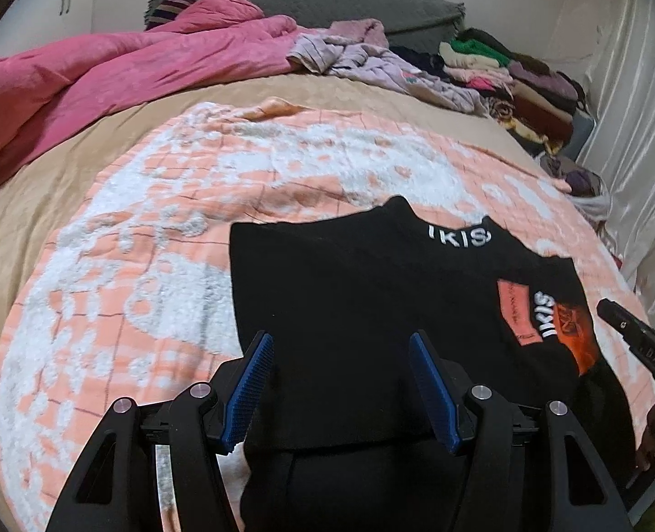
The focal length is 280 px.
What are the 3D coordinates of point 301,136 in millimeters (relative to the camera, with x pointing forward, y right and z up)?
(372, -38, 187)

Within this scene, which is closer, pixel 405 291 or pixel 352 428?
pixel 352 428

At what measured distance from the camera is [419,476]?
125 mm

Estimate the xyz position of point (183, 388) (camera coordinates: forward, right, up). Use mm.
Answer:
(146, -90, -75)

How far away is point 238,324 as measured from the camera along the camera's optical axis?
17.0cm

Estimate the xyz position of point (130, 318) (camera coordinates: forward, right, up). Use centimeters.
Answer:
(16.4, -14.3, -3.8)

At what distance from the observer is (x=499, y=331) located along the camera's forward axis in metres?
0.20

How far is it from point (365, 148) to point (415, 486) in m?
0.40

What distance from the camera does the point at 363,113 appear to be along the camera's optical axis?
1.628ft

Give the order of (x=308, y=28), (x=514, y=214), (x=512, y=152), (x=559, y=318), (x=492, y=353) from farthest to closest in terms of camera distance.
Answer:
1. (x=308, y=28)
2. (x=512, y=152)
3. (x=514, y=214)
4. (x=559, y=318)
5. (x=492, y=353)

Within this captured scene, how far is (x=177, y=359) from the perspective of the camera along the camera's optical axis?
15.4 centimetres

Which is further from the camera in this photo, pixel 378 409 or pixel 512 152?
pixel 512 152

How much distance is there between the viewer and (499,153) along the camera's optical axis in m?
0.58

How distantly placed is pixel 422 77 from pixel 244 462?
3.548ft

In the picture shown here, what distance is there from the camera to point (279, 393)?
0.15 metres

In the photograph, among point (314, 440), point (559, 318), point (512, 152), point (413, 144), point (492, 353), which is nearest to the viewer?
point (314, 440)

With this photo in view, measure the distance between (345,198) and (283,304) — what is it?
150 mm

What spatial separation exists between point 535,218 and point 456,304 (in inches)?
13.02

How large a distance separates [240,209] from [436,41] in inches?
78.74

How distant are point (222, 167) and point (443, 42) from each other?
6.455ft

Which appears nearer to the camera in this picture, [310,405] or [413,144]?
[310,405]

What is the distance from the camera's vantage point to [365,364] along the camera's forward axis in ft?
0.54

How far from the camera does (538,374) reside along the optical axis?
17.2cm
